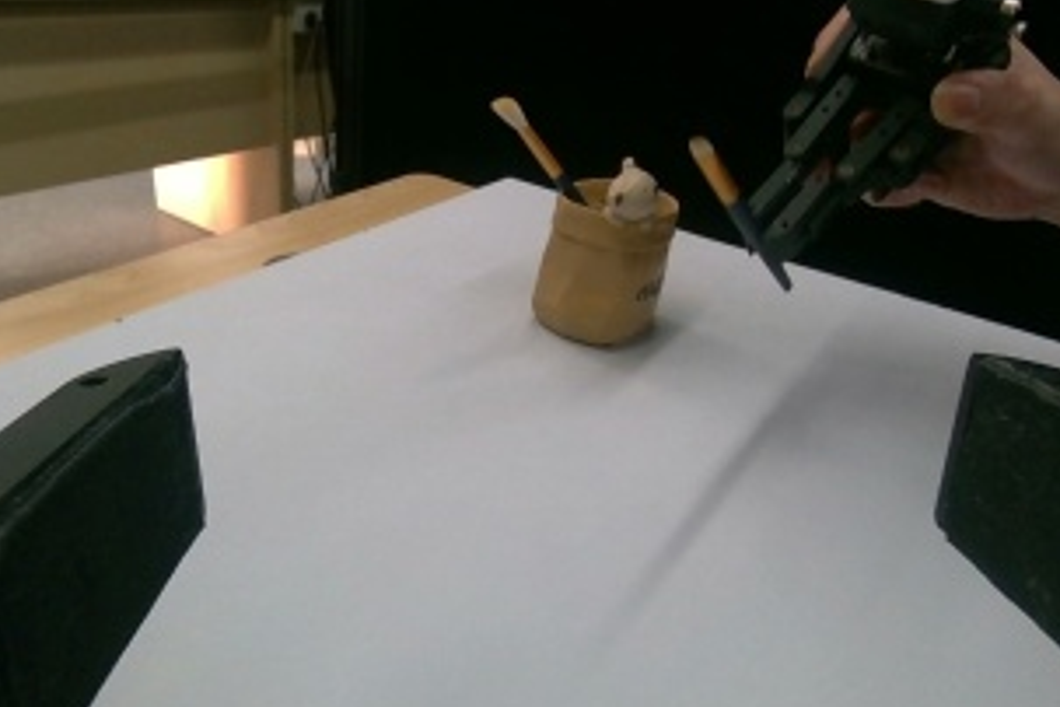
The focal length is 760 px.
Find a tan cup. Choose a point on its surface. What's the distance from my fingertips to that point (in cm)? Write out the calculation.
Where the fingertips would meet: at (557, 377), depth ≈ 11.2 cm
Tan cup: at (599, 278), depth ≈ 42.6 cm
Forward = object depth - fingertip depth = 42.6 - 11.2 = 31.4 cm
Right of the fingertips ≈ 5.2 cm
Down from the fingertips ≈ -5.0 cm
Distance = sqrt(forward^2 + right^2 + down^2) = sqrt(31.4^2 + 5.2^2 + (-5.0)^2) = 32.2 cm
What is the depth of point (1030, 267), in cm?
88.8
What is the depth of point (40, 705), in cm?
6.2
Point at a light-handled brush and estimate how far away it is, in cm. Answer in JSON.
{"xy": [568, 187], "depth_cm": 43.9}
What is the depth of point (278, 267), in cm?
49.7
